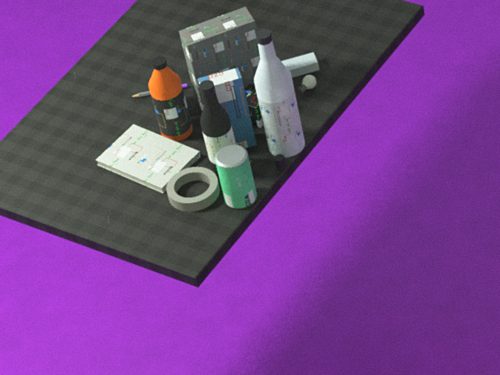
[request] How far is the can at (236, 176) from me, looking through this camera?
[reply] about 4.01 meters
[request] Depth estimate for the cap at (280, 162), please.
[reply] about 4.12 meters
[request] What depth does the camera see the bulb at (308, 83) at?
[reply] about 4.29 meters
[request] Checking: how far is the bottle at (277, 101) from my camera right now?
[reply] about 4.06 meters
[request] Need the farther of pixel (228, 185) and pixel (275, 358) from the camera.
[reply] pixel (275, 358)
[request] How much distance separates the camera from pixel (128, 145)?
[reply] about 4.25 meters
